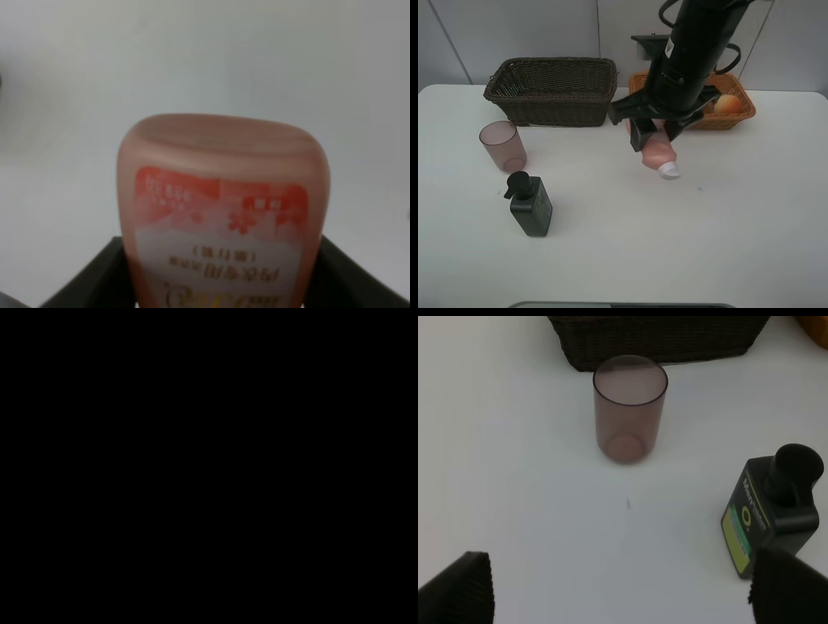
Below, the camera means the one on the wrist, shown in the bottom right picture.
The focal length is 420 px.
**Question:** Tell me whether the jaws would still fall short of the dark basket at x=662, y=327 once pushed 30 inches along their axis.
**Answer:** nope

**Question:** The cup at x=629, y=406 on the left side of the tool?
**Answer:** nope

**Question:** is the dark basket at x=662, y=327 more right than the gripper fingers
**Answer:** yep

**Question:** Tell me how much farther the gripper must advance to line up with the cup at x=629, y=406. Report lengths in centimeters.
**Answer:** roughly 23.7 centimeters

